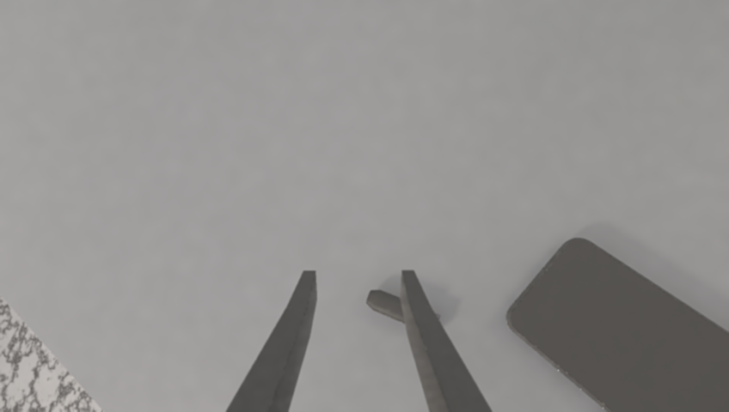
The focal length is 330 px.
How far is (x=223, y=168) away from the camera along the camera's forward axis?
0.294 meters

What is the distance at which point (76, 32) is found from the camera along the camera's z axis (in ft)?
1.401

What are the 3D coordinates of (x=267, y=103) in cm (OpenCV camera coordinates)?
(-8.8, -9.4, 30.1)

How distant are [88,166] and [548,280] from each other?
0.433 meters

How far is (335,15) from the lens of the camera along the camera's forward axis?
308 mm

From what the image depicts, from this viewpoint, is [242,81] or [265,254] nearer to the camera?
[265,254]

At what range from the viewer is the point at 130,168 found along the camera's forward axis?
328 mm

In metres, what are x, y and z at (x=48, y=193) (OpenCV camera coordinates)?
(-0.337, -0.013, 0.352)

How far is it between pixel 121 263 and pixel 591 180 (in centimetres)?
37.8

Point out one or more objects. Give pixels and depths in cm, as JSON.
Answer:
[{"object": "USB stick", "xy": [387, 305], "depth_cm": 21.1}, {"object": "phone", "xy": [621, 335], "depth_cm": 17.5}]

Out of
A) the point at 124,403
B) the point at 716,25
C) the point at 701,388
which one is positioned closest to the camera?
the point at 701,388

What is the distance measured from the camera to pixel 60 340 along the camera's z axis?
29.1 centimetres

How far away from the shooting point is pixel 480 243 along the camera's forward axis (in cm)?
21.6

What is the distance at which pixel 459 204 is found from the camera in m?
0.226

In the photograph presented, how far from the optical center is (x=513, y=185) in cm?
22.0

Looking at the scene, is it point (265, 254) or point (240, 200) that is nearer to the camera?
point (265, 254)

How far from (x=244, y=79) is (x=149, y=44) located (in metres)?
0.156

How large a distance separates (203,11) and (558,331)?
17.43 inches
